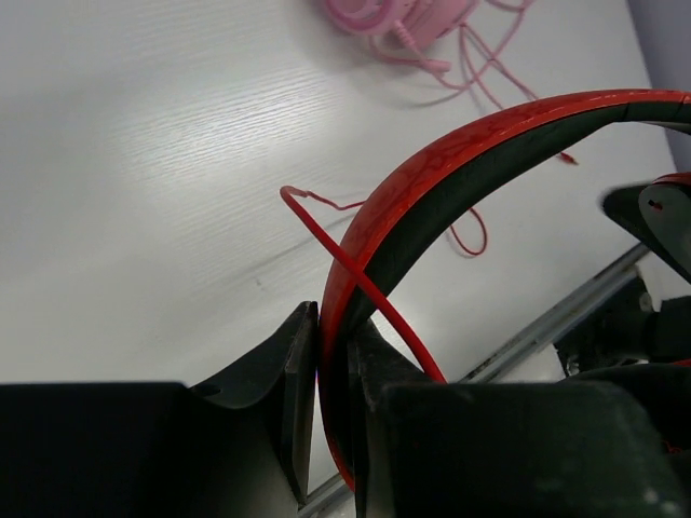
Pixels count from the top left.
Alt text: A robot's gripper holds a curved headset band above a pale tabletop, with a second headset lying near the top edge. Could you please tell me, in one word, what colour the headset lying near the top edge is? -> Pink
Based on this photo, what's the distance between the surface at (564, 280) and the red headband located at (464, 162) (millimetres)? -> 502 millimetres.
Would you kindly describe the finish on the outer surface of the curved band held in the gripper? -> The outer surface is smooth and glossy, with light reflecting off it.
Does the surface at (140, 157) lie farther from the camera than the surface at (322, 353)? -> Yes.
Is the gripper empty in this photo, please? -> No, it's holding a curved band.
